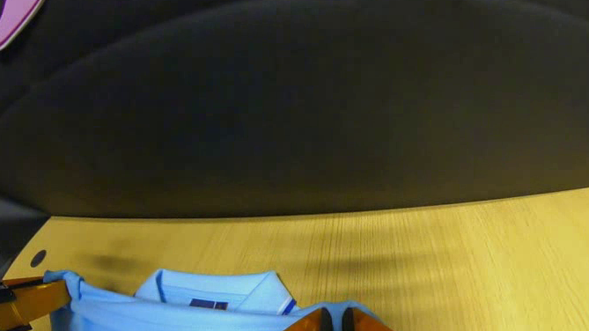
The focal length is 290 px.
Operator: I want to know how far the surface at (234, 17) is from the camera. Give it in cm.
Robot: 14.3
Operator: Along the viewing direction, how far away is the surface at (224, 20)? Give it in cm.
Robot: 14.4
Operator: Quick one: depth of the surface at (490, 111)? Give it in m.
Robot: 0.167
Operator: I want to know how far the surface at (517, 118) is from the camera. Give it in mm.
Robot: 166
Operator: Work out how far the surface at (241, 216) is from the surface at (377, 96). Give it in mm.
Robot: 201
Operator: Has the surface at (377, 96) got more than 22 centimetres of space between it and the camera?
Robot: no
